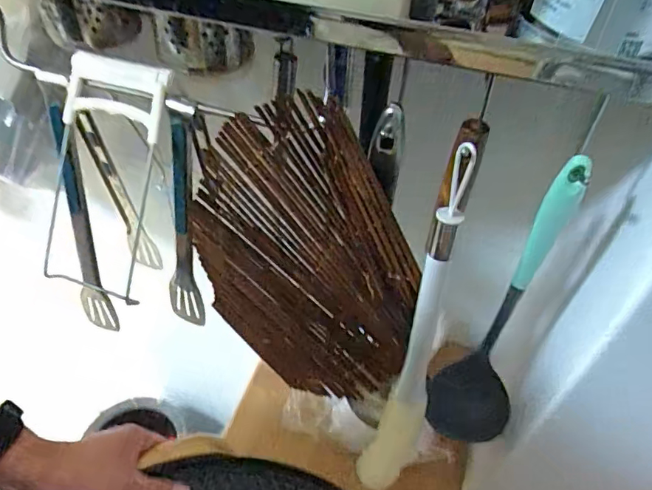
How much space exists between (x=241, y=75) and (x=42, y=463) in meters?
0.364

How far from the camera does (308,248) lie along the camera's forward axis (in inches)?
16.61

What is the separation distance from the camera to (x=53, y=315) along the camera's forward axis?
3.290 ft

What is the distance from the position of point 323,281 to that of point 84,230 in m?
0.228

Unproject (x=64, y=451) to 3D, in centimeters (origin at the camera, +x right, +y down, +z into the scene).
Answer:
(-22.9, 18.0, 44.1)

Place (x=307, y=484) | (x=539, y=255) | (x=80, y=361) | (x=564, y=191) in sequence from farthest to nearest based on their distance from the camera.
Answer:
(x=80, y=361), (x=307, y=484), (x=539, y=255), (x=564, y=191)

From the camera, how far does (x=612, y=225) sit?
14.62 inches

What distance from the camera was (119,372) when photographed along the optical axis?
1.059 m

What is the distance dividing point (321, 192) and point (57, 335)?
853 mm

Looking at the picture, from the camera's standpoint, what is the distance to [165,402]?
1.090 meters

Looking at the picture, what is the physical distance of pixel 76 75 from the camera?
39.1 centimetres

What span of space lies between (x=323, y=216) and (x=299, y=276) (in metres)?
0.071

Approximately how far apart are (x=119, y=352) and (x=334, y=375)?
27.43 inches

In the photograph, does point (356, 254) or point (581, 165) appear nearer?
point (581, 165)

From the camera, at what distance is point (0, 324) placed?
1.007 meters

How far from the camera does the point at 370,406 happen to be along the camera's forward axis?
1.735ft

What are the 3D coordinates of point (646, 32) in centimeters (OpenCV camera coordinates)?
(16.9, -11.2, 26.6)

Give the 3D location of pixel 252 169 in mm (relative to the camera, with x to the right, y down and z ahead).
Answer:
(-56, -58, 385)

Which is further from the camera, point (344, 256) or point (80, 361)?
point (80, 361)

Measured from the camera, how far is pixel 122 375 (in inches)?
41.80

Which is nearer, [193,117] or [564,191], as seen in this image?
[564,191]

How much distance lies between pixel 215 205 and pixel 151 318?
690 mm

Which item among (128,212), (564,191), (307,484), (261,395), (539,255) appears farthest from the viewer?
(261,395)
